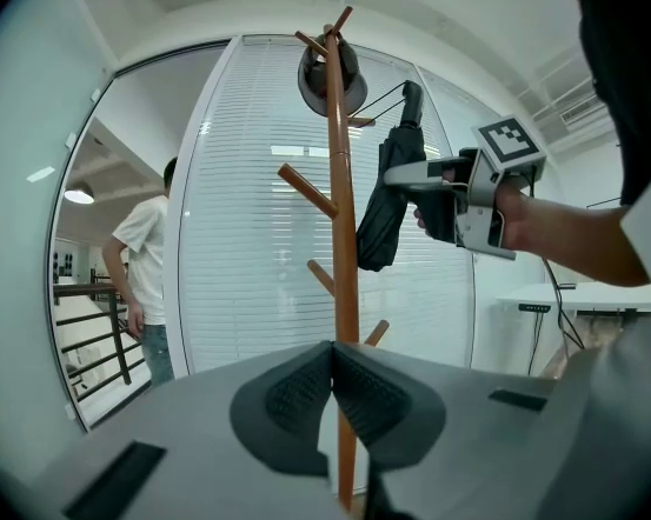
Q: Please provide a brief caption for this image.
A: Handling an umbrella at a coat rack
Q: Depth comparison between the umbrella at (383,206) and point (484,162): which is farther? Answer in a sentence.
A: The umbrella at (383,206) lies farther out.
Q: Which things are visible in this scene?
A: The scene contains a wooden coat rack, a cap, a folded black umbrella, window blinds, a railing, gripper devices, a person's arm and another person in a white shirt.
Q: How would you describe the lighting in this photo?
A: Bright and even indoor lighting
